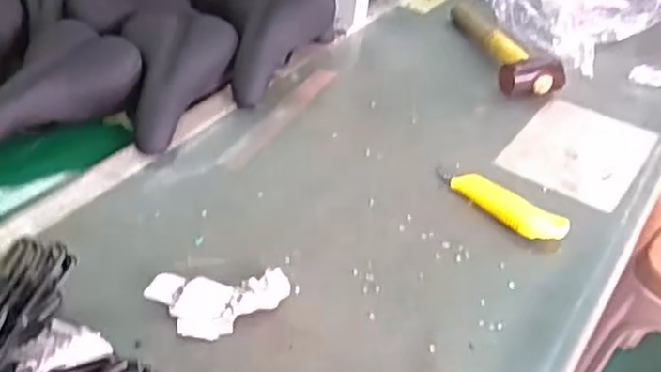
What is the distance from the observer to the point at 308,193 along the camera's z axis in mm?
817

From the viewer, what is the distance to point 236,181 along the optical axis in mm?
822

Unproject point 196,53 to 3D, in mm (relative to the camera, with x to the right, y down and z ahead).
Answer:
(-177, -176, 927)

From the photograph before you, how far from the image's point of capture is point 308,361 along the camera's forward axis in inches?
24.58

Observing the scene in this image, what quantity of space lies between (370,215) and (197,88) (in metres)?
0.293

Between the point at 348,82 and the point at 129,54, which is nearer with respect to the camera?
the point at 129,54

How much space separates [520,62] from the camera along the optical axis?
3.339 feet

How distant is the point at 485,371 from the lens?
64.0cm

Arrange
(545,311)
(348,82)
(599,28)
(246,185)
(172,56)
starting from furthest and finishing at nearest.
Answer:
(599,28) > (348,82) > (172,56) > (246,185) > (545,311)

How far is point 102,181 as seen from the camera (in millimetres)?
801

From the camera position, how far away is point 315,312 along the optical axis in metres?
0.666

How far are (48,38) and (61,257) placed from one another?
0.416m

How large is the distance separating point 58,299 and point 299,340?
22.9cm

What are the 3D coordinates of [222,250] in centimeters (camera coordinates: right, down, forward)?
(-11.1, 6.6, 72.2)

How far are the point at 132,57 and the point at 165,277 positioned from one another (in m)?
0.356

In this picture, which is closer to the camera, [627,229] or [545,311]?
[545,311]

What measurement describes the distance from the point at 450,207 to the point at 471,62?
374mm

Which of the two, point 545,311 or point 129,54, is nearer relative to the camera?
point 545,311

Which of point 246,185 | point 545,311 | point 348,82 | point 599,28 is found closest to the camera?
point 545,311

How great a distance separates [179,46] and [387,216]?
364 mm

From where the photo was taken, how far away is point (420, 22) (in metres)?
1.229

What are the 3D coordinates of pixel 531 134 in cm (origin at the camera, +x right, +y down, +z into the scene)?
(26.5, -6.8, 95.9)

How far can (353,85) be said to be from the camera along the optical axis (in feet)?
3.355
